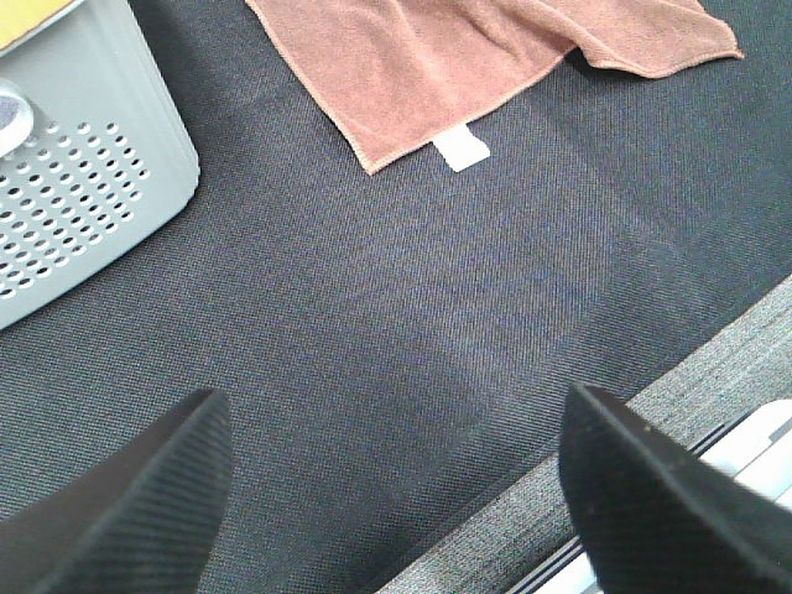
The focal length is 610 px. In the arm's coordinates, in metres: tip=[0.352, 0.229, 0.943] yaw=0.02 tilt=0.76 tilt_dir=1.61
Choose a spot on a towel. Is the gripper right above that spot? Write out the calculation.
Towel: pixel (496, 57)
Where the gripper would land: (392, 490)
Error right in the image: about 0.072 m
Error up in the image: about 0.291 m
Image right, in the arm's axes = (cos(yaw), sin(yaw)) = (cos(0.02), sin(0.02)) = (1.000, 0.020)
Image up, in the arm's axes = (-sin(yaw), cos(yaw)) = (-0.020, 1.000)
Move = error right * image right + error up * image up = 0.072 * (1.000, 0.020) + 0.291 * (-0.020, 1.000) = (0.066, 0.292) m
Target = tip + move = (0.352, 0.229) + (0.066, 0.292) = (0.418, 0.521) m
Length of the move = sqrt(0.066^2 + 0.292^2) = 0.299 m
Lined up (within 0.02 m)? 0.299 >= 0.02, so no
